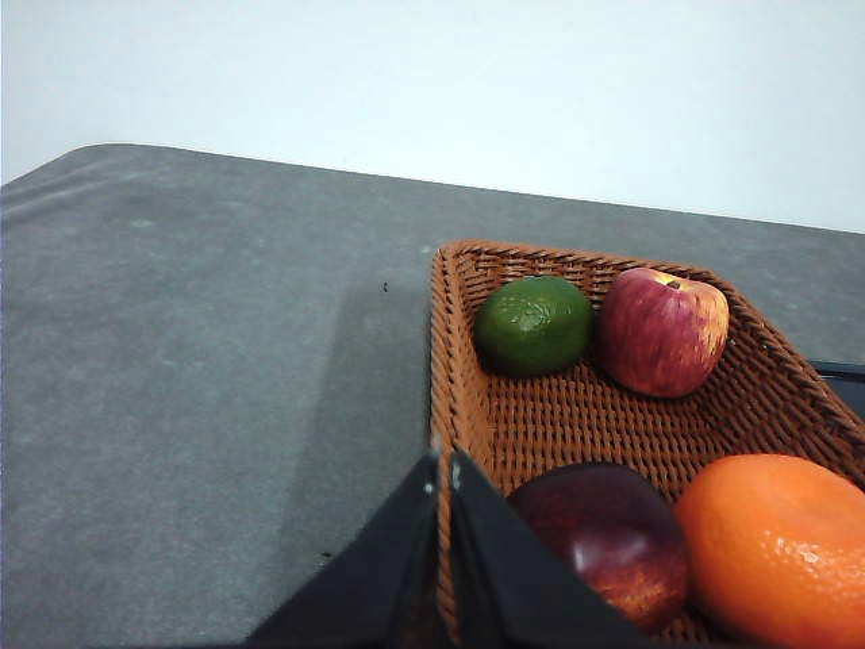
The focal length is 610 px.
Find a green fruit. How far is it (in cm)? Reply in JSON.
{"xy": [533, 325], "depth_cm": 34.1}
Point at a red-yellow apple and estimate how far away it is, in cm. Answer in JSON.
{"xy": [662, 323], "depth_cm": 33.5}
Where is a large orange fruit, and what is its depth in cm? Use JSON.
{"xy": [773, 523], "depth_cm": 21.4}
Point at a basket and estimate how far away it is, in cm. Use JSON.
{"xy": [764, 402], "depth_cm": 32.8}
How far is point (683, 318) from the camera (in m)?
0.333
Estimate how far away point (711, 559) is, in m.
0.218
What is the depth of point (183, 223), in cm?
53.5
